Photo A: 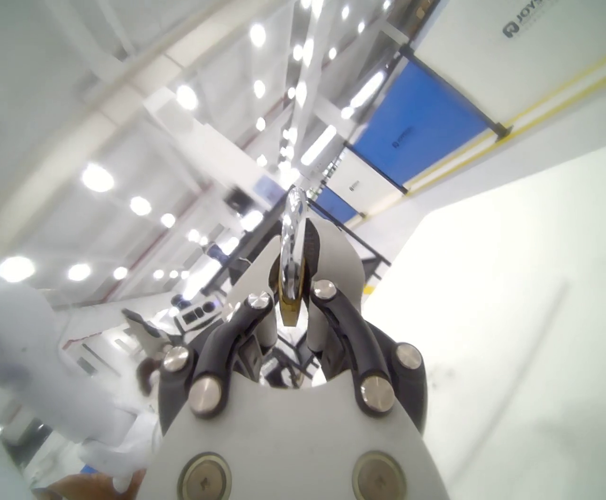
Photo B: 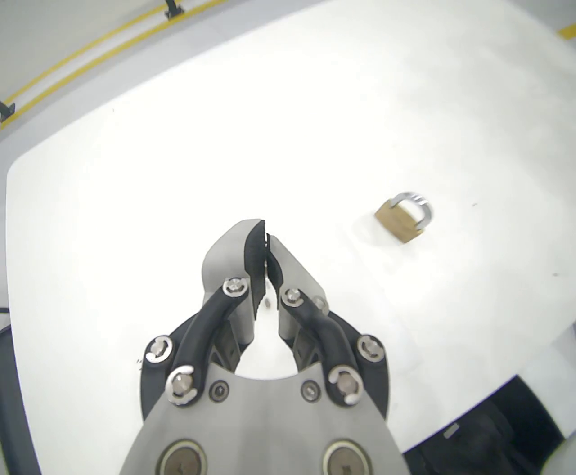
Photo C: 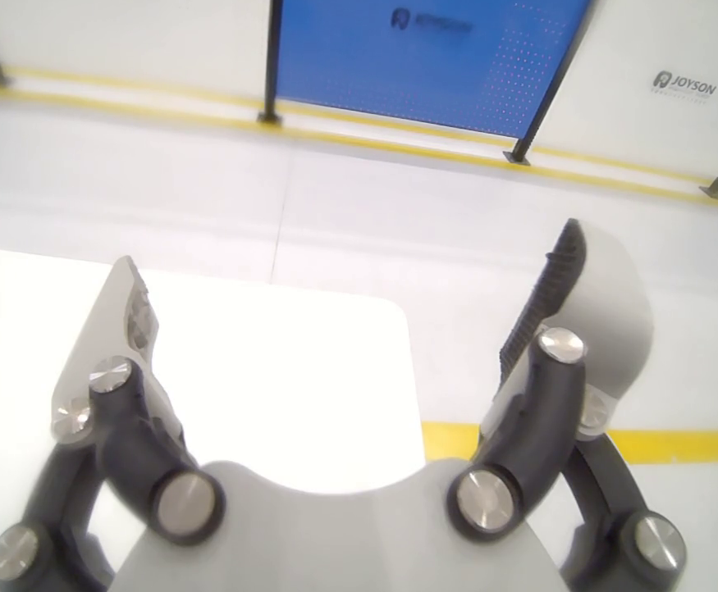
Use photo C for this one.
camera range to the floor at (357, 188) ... 169 cm
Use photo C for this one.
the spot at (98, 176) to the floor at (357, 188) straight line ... 104 cm
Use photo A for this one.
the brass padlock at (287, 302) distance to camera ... 10 cm
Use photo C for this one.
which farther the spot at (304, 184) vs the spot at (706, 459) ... the spot at (304, 184)
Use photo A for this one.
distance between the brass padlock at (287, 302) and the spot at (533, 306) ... 32 cm
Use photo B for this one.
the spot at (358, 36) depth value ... 33 cm
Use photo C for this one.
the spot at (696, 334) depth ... 154 cm
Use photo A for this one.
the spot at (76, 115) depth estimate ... 220 cm
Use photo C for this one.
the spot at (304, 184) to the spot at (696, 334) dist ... 169 cm
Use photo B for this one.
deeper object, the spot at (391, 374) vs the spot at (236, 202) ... the spot at (236, 202)
